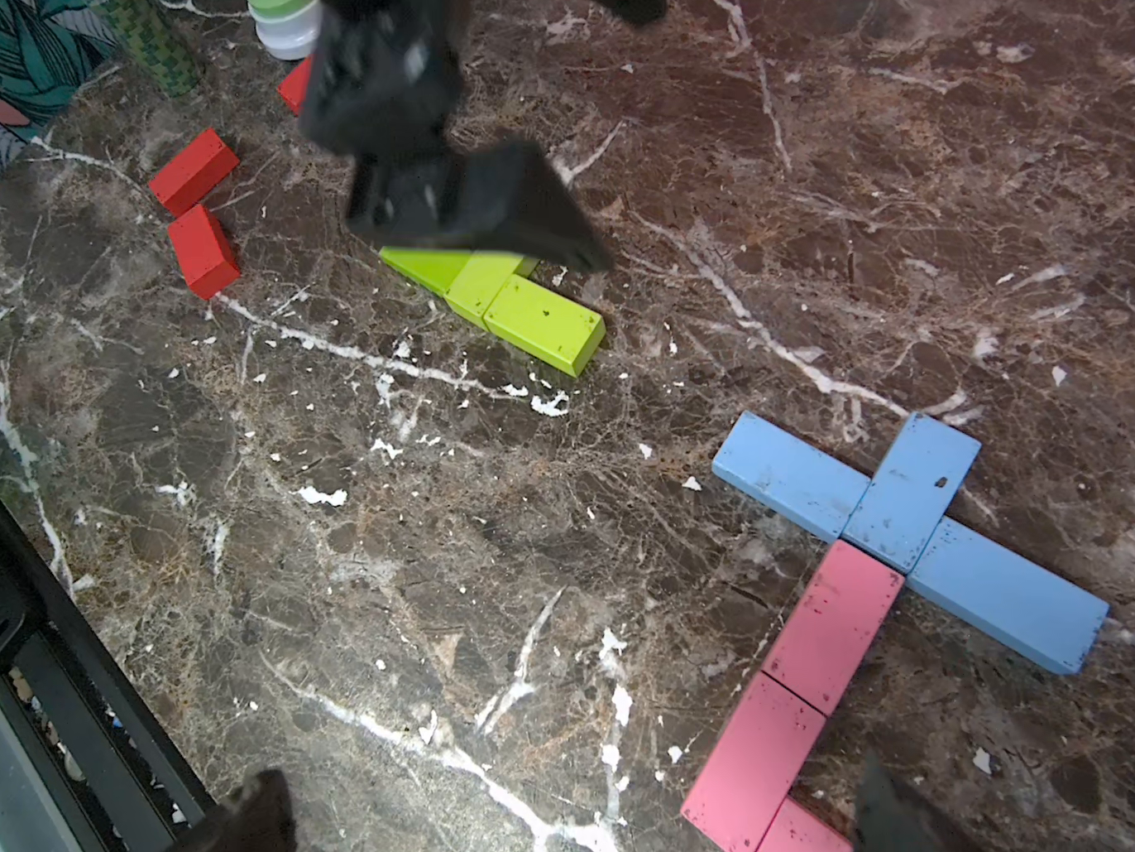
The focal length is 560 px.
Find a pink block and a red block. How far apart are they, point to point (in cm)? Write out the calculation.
Pink block: at (816, 656), depth ≈ 22.2 cm
Red block: at (203, 162), depth ≈ 40.1 cm
Gap in the image plane ≈ 45.5 cm
Depth gap = 40.1 - 22.2 = 17.9 cm
Total distance = √(gap in the image plane² + depth gap²) = √(45.5² + 17.9²) = 48.9 cm
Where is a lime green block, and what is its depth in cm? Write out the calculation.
Pixel: (534, 317)
Opposite edges: (529, 353), (559, 295)
Apparent size = √((559 - 529)² + (353 - 295)²) = 65 px
Actual size ≈ 3.4 cm
Depth = focal length × actual size / apparent size = 560 × 3.4 / 65 = 29.3 cm
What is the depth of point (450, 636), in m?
0.27
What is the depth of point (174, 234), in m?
0.38
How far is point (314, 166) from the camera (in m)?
0.40
